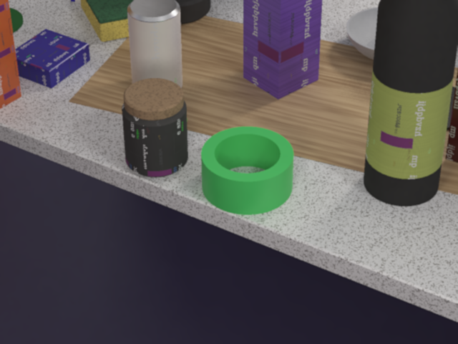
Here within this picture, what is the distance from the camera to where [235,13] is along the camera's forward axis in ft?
5.50

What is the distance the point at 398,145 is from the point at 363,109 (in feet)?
0.70

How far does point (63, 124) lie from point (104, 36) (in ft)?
0.66

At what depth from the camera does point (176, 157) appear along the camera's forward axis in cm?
135.6

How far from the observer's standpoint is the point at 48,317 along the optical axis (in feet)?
7.44

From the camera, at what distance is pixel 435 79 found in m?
1.22

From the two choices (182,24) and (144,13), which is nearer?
(144,13)

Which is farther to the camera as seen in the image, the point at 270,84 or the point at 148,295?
the point at 148,295

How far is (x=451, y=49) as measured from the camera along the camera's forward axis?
47.69 inches

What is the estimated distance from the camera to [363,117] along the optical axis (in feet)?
4.81

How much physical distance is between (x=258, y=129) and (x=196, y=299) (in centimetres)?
99.2

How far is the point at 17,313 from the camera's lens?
2275 millimetres

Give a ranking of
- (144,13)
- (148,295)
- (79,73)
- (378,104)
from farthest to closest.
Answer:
(148,295)
(79,73)
(144,13)
(378,104)

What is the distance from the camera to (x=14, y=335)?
222.8 centimetres

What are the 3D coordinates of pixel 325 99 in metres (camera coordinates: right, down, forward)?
(0.126, -0.093, 1.497)

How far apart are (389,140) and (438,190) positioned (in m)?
0.11

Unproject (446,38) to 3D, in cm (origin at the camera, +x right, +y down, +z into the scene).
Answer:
(22.6, -13.8, 119.6)

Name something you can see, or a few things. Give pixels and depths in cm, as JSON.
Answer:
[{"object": "jar", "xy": [154, 127], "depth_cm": 131.9}]
